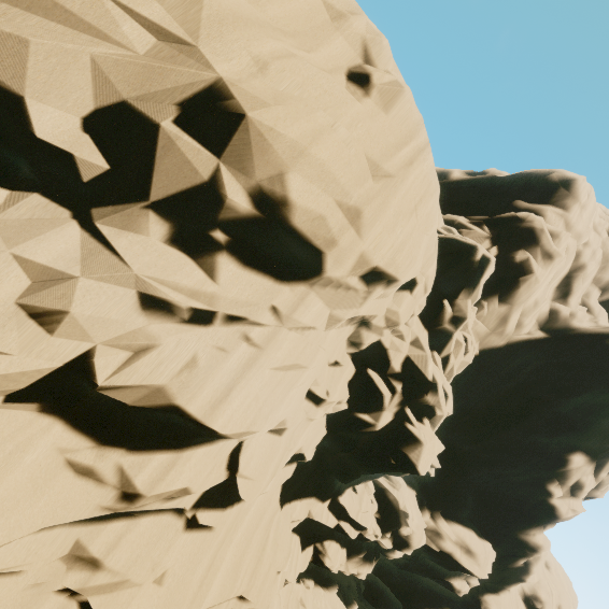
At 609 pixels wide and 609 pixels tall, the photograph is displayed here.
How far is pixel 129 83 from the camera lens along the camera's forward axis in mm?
4711

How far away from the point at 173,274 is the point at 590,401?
101 feet

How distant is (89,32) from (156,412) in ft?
18.7

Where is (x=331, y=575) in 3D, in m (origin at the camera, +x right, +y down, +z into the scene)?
(1.84, 18.09, 22.71)

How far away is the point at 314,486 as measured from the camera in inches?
608

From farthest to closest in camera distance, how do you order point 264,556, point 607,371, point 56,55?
point 607,371 → point 264,556 → point 56,55

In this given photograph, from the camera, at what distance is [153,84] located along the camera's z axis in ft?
15.8

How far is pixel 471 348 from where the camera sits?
1916cm

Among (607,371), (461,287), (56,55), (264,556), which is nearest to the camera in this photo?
(56,55)

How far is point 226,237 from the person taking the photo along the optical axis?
5790 millimetres

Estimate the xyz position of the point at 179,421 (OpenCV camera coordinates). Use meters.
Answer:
(-2.41, 2.25, 6.63)

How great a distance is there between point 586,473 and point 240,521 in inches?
1216

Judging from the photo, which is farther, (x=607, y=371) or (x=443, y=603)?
(x=443, y=603)

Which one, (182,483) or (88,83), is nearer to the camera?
(88,83)

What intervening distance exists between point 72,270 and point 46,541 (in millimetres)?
5199

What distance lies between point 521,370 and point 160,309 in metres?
26.7

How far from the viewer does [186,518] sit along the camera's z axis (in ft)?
27.5

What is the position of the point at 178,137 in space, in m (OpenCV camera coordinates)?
(-1.77, -2.34, 4.89)

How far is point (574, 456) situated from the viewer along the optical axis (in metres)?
25.8

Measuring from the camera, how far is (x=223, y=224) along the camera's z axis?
5.77 meters

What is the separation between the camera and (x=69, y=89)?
4.49 m

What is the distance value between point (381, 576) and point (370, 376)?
30.5 metres

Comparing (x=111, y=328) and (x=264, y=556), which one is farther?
(x=264, y=556)
